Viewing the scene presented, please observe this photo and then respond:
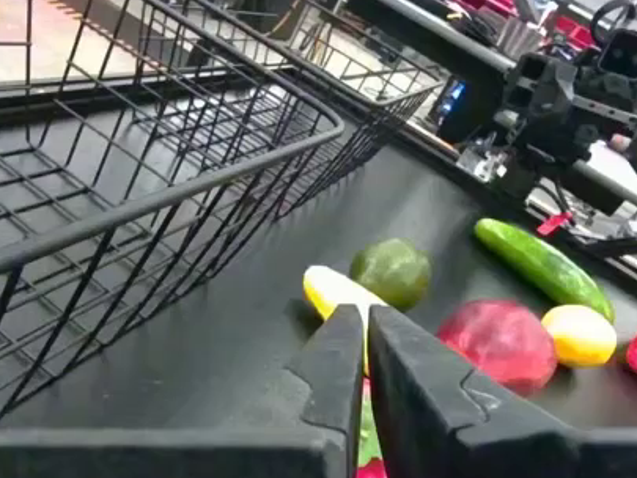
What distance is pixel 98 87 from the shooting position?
39.9 cm

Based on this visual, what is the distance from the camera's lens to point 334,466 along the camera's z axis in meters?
0.038

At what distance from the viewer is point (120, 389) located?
0.751 feet

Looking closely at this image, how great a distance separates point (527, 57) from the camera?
0.534 metres

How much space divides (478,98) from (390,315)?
1.071 metres

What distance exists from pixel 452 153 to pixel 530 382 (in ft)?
1.740

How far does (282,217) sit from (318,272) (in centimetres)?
9.5

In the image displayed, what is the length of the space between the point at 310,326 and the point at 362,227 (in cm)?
16.2

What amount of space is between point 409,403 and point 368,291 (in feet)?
0.883

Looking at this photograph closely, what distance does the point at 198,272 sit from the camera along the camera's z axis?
0.317 metres

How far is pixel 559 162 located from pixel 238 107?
42.7 centimetres

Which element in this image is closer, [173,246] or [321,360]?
[321,360]

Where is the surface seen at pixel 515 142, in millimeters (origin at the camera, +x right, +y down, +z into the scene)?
(267, -131, 688)

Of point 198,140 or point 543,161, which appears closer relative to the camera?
point 198,140

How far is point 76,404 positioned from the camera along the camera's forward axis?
0.214 metres

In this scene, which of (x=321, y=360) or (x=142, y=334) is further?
(x=142, y=334)

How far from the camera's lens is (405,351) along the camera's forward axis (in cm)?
8.0

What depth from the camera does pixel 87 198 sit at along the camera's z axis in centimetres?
32.8

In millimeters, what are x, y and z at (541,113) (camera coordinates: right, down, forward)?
(234, -131, 530)

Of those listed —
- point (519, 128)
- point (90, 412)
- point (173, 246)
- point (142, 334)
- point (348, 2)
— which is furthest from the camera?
point (348, 2)

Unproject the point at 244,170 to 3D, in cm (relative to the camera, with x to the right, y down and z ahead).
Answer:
(-2.6, -2.4, 17.8)

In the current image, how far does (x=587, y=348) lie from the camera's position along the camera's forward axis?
415 millimetres

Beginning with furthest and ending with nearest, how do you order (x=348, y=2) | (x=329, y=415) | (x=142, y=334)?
(x=348, y=2)
(x=142, y=334)
(x=329, y=415)
